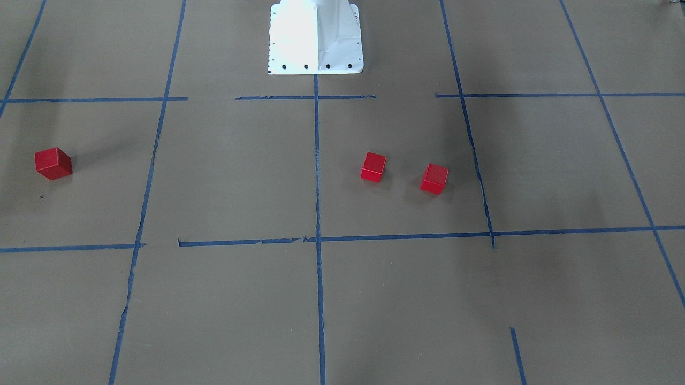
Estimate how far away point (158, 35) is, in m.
1.06
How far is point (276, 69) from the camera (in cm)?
101.7
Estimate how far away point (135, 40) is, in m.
1.06
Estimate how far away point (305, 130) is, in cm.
95.7
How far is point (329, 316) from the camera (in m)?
0.77
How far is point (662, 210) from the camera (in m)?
0.91
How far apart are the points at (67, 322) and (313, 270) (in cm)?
50.6
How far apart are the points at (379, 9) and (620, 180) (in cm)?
82.2
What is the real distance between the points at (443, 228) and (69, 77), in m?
1.05
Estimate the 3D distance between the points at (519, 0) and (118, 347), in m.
1.45
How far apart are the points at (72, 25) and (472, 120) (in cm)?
116.9
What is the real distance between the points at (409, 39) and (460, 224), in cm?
59.3
